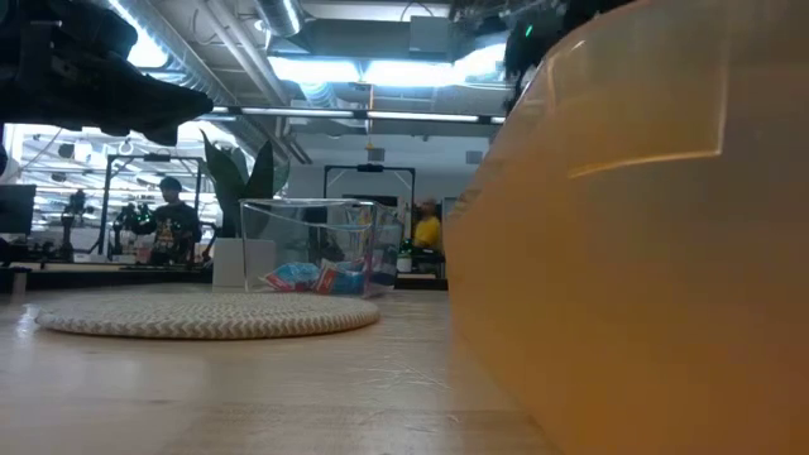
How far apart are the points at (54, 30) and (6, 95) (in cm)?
11.5
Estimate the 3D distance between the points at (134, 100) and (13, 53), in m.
0.137
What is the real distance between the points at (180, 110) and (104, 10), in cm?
10.5
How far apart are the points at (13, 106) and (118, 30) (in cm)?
11.3
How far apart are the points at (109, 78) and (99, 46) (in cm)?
6.0
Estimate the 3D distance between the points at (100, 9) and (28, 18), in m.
0.075
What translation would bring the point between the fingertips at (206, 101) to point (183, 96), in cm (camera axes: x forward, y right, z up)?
-1.4, -1.4, 0.0
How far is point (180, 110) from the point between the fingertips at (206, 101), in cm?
2.5
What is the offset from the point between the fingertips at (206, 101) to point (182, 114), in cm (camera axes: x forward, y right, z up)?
0.7, -2.7, -1.0
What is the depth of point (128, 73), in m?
0.365
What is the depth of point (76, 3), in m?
0.365
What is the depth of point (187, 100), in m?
0.381
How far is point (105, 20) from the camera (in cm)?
37.6
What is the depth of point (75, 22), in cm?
36.5
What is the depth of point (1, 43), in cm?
37.4
